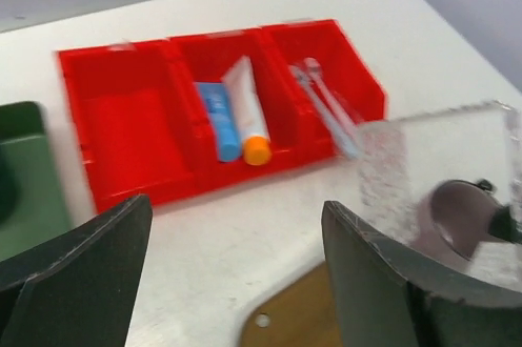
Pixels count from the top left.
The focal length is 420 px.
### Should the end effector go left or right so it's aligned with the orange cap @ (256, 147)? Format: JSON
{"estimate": "right"}

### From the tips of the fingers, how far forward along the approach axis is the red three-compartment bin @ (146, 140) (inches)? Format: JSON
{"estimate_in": 9.5}

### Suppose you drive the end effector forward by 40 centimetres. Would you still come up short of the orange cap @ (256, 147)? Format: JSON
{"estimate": false}

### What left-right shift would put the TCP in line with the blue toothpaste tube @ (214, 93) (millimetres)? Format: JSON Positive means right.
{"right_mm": -42}

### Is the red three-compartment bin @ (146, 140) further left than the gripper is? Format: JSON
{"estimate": true}

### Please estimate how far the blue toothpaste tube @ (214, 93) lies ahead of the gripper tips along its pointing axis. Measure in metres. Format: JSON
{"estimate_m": 0.306}

